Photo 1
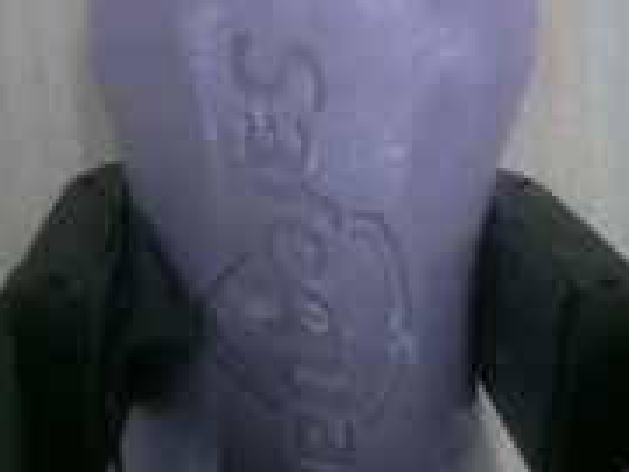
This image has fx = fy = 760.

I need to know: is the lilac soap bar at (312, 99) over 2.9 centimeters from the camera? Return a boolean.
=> True
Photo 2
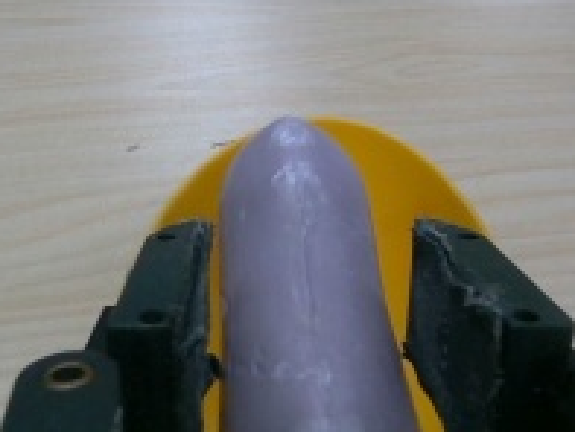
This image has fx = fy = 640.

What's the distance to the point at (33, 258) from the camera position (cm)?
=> Around 20.0 centimeters.
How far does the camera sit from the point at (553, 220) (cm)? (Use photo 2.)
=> Around 22.1 centimeters.
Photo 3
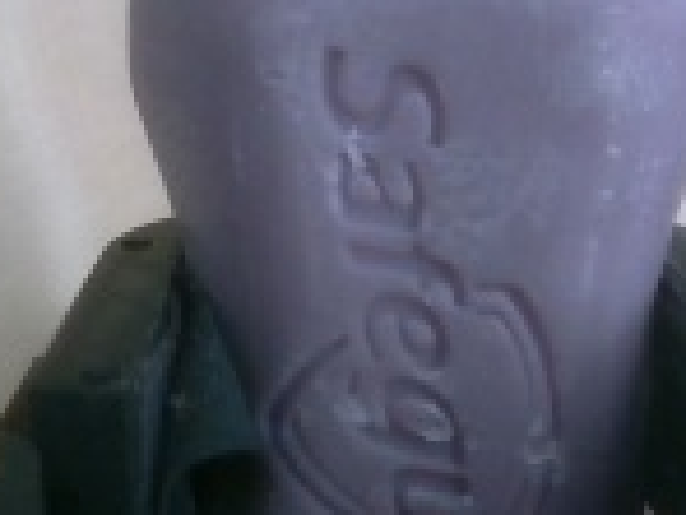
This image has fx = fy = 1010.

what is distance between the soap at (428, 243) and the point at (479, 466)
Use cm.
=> Around 1.6 centimeters.
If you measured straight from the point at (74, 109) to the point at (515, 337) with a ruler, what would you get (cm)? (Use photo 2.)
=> Around 22.0 centimeters.
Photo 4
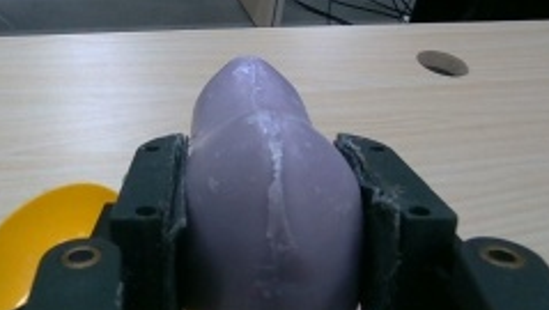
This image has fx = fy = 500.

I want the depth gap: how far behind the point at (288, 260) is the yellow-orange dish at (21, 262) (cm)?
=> Around 15.0 centimeters.
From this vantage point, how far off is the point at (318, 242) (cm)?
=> Around 7.5 centimeters.
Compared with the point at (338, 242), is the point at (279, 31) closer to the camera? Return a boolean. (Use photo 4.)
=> False
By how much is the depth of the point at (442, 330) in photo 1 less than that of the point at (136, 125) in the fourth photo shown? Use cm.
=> 28.5 centimeters.
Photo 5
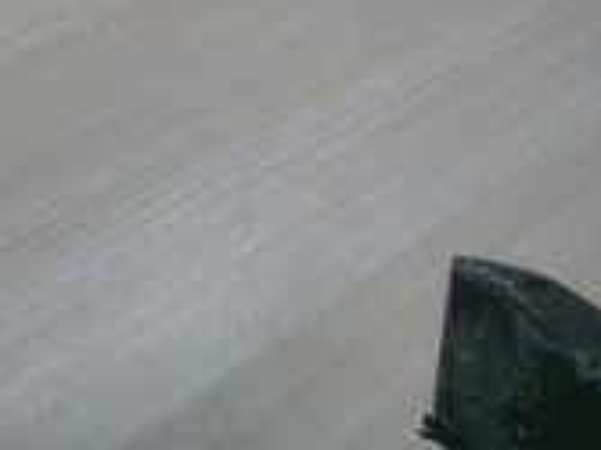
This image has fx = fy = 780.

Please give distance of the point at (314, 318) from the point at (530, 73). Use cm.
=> Around 9.0 centimeters.
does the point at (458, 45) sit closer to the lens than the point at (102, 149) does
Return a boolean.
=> False
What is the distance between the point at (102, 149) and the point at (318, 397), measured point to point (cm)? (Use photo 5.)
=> Around 6.4 centimeters.
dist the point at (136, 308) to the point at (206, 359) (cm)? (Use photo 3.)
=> Around 0.6 centimeters.
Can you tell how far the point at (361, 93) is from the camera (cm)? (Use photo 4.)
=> Around 45.3 centimeters.
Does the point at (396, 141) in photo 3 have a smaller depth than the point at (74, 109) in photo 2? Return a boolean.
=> True
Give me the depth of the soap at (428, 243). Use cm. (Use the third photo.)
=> Around 6.8 centimeters.
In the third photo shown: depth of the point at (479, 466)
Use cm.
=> Around 7.2 centimeters.
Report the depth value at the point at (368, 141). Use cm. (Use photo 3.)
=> Around 6.7 centimeters.
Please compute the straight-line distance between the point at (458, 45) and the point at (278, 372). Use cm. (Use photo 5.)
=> Around 10.0 centimeters.
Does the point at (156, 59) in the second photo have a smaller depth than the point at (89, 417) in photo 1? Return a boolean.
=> False
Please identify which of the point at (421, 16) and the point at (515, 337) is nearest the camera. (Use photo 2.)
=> The point at (515, 337).
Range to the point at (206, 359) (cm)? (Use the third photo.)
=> Around 7.5 centimeters.
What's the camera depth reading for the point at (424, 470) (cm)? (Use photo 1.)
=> Around 8.0 centimeters.
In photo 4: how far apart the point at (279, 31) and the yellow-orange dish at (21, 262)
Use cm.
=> Around 37.6 centimeters.
